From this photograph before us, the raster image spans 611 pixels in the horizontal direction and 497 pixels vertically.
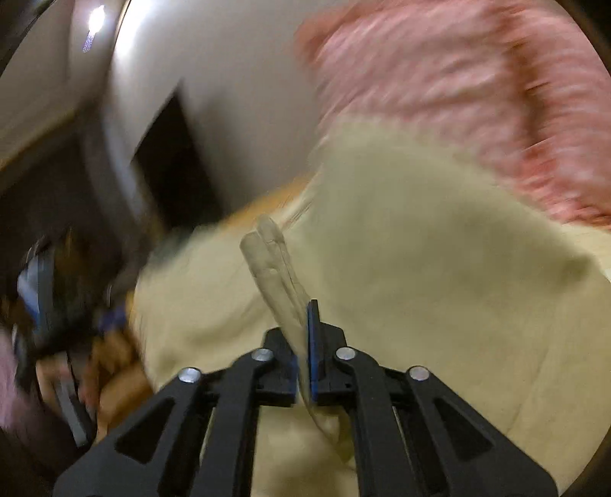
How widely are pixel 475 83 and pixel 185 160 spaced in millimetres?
1114

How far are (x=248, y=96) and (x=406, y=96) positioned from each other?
0.621m

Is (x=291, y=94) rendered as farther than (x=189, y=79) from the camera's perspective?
No

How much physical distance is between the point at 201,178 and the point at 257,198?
28.3cm

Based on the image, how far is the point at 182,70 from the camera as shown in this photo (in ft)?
2.575

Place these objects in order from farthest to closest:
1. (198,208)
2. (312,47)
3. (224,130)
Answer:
(198,208) → (224,130) → (312,47)

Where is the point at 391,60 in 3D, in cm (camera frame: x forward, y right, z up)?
(32.4, 16.6, 37.1)

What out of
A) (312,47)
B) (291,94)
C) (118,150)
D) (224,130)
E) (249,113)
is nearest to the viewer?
(312,47)

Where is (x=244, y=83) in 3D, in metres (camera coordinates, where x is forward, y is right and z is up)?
(0.688, -0.227, 0.616)

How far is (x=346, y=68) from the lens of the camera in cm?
39.3

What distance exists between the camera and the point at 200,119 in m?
0.927

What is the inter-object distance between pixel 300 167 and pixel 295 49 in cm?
40.6

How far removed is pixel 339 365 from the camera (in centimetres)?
7.2

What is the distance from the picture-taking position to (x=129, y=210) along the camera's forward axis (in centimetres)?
201.0

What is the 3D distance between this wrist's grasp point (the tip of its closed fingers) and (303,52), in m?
0.666

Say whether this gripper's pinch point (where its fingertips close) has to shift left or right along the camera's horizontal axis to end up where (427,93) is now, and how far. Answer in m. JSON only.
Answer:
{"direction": "right", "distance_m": 0.215}

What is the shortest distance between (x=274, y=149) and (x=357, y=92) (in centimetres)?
45.5

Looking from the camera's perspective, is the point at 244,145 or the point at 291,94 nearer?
the point at 291,94

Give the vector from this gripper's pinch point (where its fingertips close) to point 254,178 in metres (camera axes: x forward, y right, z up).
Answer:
(0.816, -0.219, 0.342)

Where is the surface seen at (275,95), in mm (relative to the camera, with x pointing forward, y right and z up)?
(660, -105, 518)

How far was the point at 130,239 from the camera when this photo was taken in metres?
2.016

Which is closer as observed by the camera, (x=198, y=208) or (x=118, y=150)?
(x=198, y=208)

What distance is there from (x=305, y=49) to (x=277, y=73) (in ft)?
0.561

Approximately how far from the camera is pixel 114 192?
6.048ft

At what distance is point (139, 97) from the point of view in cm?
114.0

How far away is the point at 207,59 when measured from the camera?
688mm
